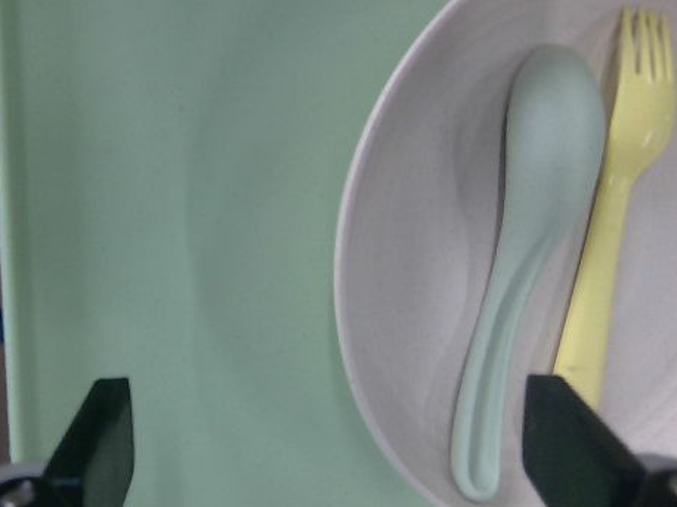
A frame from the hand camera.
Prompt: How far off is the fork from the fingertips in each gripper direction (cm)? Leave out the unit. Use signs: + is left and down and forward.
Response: [-10.4, -6.4, +7.8]

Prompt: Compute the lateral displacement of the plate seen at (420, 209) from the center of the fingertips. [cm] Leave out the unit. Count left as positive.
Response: -3.1

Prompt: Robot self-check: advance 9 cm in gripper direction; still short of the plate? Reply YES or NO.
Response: NO.

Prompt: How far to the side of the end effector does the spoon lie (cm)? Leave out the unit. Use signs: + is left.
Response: -7.0

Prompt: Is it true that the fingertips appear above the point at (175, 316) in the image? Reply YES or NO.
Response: NO.

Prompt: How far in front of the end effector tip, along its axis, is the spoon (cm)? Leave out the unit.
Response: 6.1

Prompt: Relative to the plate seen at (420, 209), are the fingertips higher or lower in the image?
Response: Lower.

